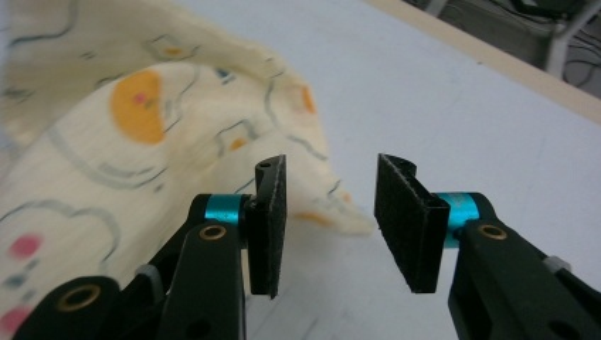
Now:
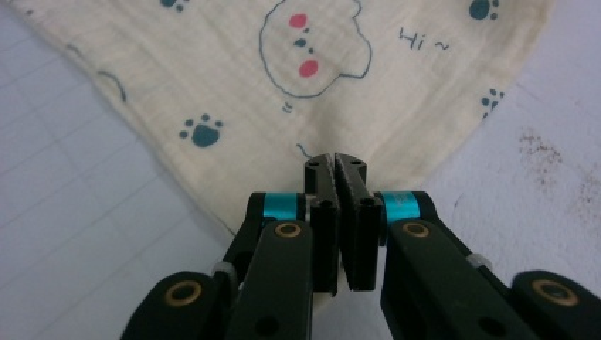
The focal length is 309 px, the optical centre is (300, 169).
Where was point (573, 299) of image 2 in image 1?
on the gripper
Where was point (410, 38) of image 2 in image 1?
hidden
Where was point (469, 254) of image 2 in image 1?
on the gripper
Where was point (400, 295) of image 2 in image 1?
on the gripper
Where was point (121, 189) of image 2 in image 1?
out of view
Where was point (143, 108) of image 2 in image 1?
out of view
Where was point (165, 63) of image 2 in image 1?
out of view
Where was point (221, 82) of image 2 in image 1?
out of view
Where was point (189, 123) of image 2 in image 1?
out of view
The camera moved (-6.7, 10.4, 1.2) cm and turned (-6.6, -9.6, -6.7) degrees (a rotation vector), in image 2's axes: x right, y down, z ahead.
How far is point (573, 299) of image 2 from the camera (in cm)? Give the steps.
In image 1: it moves with the camera, so can't triangulate
Depth: about 5.1 cm
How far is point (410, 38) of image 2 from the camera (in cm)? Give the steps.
In image 1: hidden, so can't triangulate
Depth: about 14.8 cm
